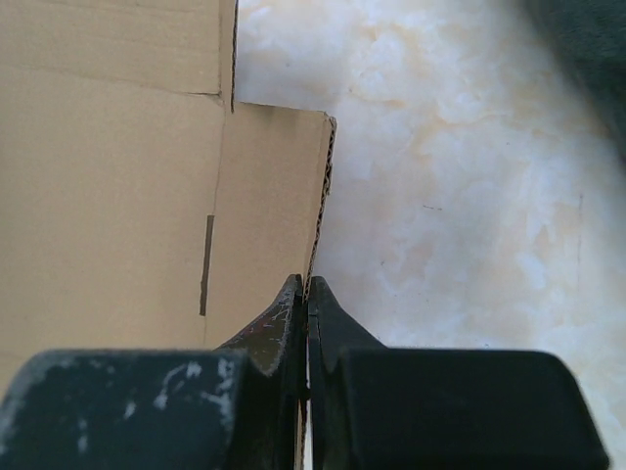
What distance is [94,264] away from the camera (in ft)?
0.723

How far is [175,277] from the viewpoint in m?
0.214

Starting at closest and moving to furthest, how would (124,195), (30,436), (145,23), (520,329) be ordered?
(30,436) < (145,23) < (124,195) < (520,329)

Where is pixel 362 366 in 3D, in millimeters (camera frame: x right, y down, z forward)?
(4, 11, 33)

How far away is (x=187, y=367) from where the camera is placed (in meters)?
0.033

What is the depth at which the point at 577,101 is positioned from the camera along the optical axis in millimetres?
258

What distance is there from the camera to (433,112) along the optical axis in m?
0.262

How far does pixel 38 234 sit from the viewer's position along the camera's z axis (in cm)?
22.1

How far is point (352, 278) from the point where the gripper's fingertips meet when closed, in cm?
10.2

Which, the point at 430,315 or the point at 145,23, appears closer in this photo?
the point at 145,23

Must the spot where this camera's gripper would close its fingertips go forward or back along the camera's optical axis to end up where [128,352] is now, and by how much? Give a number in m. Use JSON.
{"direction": "back", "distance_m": 0.116}

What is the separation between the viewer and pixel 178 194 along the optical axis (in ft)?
0.675

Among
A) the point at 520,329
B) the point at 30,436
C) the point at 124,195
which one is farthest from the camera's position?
the point at 520,329

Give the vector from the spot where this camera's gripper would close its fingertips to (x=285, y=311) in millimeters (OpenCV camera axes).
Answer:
(-4, 0, -45)

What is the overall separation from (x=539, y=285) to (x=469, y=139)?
0.105m

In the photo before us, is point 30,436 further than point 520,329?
No

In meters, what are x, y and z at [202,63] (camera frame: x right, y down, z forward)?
(-0.055, -0.087, 0.189)

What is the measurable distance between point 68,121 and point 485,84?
0.861ft

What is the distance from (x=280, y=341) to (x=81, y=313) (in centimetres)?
19.5

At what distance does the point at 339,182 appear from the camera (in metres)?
0.257

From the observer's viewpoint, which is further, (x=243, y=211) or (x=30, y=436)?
(x=243, y=211)

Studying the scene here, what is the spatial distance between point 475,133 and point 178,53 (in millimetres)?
191

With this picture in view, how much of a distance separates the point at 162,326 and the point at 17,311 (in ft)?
0.314

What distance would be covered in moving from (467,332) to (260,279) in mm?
134

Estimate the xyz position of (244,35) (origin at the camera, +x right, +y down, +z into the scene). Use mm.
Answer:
(-51, -148, 279)

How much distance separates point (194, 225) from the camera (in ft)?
0.679

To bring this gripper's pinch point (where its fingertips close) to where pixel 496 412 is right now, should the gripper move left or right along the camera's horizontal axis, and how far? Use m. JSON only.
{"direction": "right", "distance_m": 0.018}
